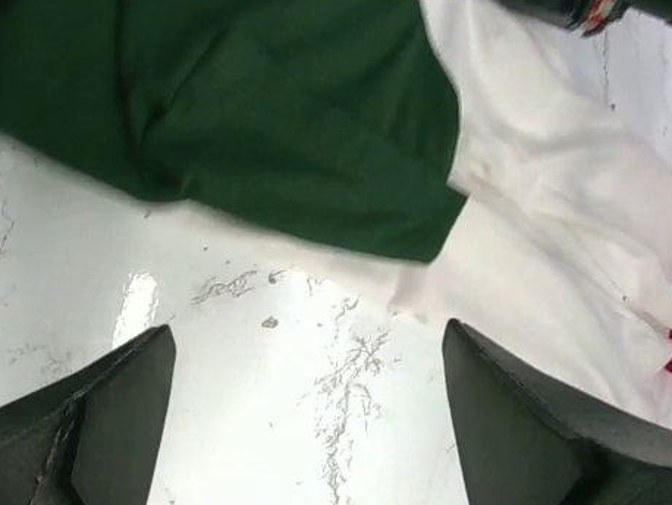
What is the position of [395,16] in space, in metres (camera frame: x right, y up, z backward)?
(0.035, 0.141, -0.348)

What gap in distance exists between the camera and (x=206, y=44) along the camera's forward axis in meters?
0.283

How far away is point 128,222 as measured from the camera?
278mm

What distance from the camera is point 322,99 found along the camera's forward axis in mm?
319

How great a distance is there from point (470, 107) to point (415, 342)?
16.2 centimetres

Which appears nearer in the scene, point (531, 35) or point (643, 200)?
point (531, 35)

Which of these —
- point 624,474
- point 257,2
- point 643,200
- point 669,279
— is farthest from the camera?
point 669,279

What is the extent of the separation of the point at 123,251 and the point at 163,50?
9.9 centimetres

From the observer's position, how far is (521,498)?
0.093m

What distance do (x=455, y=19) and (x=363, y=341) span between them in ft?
0.705

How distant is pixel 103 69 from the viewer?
26.2 centimetres

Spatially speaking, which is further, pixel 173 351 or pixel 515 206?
pixel 515 206

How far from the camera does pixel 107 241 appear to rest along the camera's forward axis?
0.273m

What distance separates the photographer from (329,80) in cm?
32.5

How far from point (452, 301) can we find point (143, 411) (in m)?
0.321

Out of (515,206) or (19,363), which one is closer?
(19,363)

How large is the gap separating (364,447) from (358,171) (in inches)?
7.22

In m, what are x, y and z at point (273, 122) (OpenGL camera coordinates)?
(-0.033, 0.068, -0.304)

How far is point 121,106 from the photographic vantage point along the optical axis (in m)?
0.266

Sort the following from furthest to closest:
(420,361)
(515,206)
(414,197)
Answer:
1. (515,206)
2. (420,361)
3. (414,197)

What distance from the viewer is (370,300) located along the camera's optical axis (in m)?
0.371

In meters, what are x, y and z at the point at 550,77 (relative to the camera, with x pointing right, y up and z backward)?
(0.151, 0.123, -0.411)
